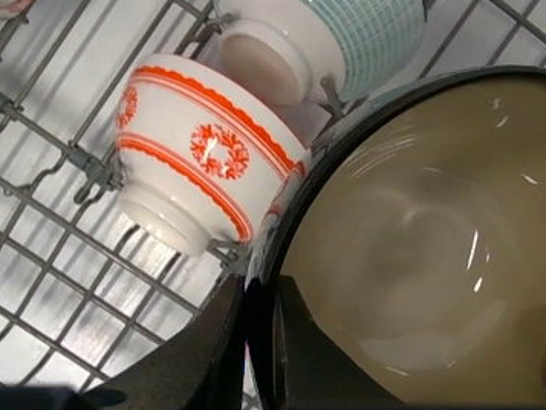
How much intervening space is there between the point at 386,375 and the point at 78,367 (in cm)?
26.6

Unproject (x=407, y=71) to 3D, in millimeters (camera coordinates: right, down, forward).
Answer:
(82, -82, 365)

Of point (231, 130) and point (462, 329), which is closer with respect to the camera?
point (462, 329)

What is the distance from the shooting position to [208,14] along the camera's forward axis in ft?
1.14

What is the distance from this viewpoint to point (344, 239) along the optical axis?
0.19 m

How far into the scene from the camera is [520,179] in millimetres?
185

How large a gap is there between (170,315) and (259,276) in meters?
0.26

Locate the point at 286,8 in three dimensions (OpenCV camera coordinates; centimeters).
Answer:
(0.6, -8.5, 26.1)

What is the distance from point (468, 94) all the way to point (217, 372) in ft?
0.36

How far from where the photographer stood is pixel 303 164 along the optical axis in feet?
0.46

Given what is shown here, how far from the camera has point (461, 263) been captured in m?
0.20

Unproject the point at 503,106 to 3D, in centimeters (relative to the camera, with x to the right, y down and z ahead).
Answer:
(6.4, -2.7, 16.4)

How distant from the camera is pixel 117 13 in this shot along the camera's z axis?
1.170ft

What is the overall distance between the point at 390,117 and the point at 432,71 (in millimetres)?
250

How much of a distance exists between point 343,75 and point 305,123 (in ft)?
0.10

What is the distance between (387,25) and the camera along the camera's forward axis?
10.50 inches

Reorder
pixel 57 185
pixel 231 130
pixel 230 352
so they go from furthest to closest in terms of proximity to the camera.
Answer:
pixel 57 185
pixel 231 130
pixel 230 352

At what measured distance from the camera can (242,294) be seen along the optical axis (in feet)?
0.42

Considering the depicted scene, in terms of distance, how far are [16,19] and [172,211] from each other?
161mm

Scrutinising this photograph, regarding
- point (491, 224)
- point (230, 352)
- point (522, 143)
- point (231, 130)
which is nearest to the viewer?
point (230, 352)

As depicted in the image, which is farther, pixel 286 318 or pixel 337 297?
pixel 337 297

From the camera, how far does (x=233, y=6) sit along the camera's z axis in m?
0.28

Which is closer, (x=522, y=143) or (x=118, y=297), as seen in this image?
(x=522, y=143)
